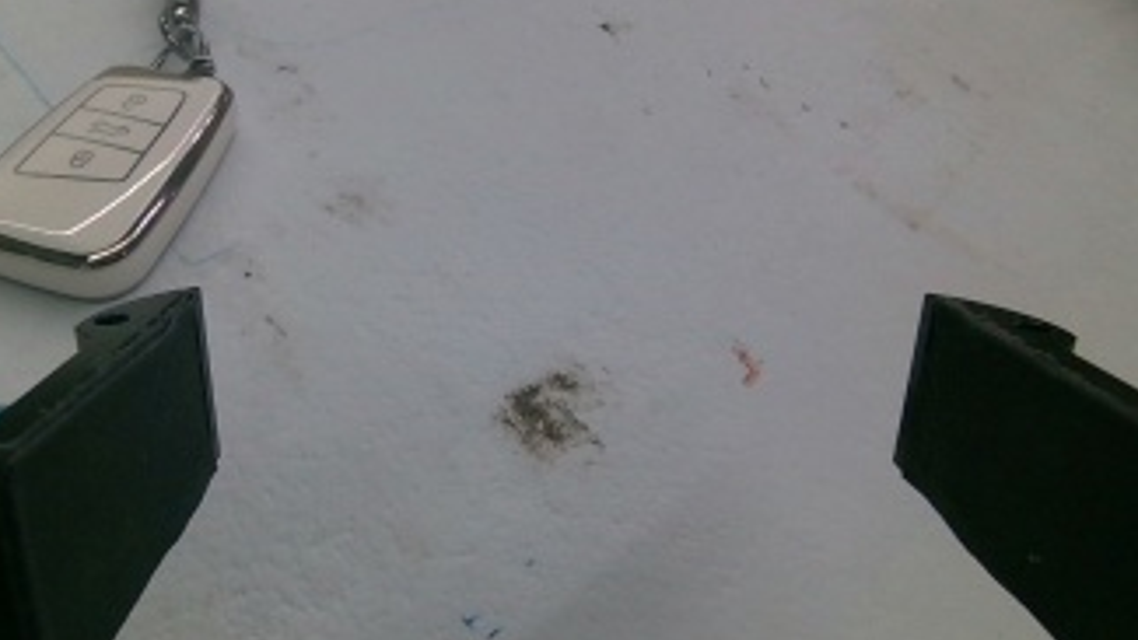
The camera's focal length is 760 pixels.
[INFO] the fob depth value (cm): 15.8
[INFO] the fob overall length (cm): 6.8
